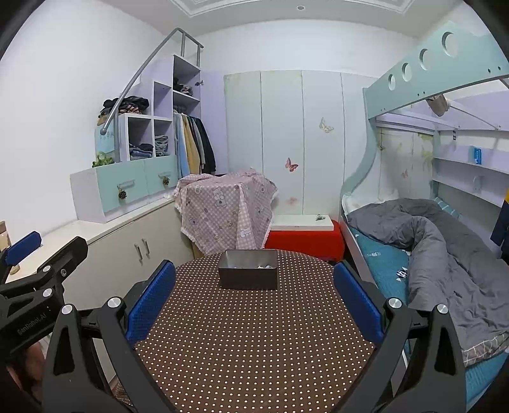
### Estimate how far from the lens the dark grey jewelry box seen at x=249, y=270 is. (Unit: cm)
43.7 centimeters

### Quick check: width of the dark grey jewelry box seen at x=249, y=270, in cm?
13.8 centimeters

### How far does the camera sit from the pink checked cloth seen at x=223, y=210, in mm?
1256 millimeters

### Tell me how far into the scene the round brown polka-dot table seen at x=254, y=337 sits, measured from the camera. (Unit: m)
0.313 meters

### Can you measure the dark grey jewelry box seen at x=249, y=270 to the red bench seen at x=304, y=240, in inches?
49.4 inches

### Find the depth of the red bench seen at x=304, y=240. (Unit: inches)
63.2 inches

